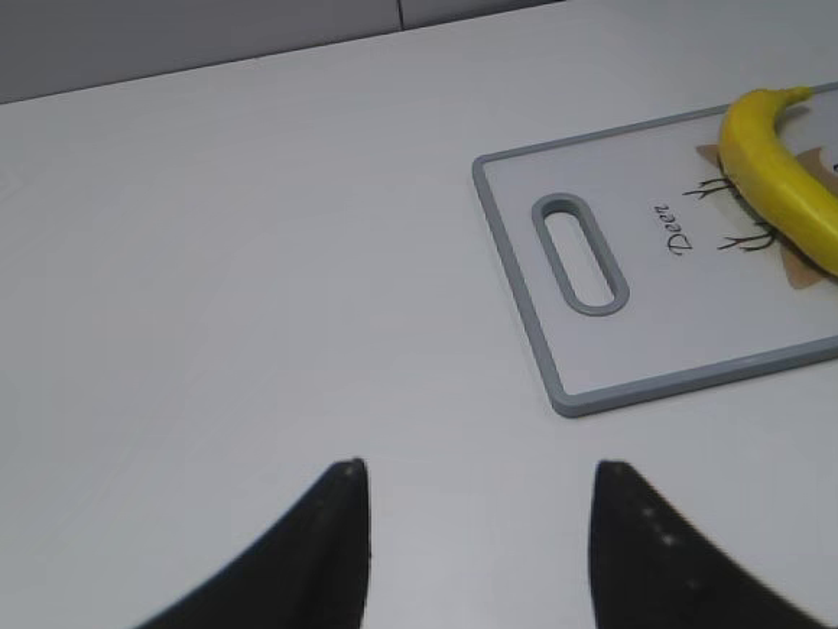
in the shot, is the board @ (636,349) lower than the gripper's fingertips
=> No.
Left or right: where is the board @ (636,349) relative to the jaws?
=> That's right.
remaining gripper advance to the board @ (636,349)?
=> 0.272 meters more.
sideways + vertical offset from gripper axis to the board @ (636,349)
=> You'd move 0.093 meters to the right and 0.081 meters down.
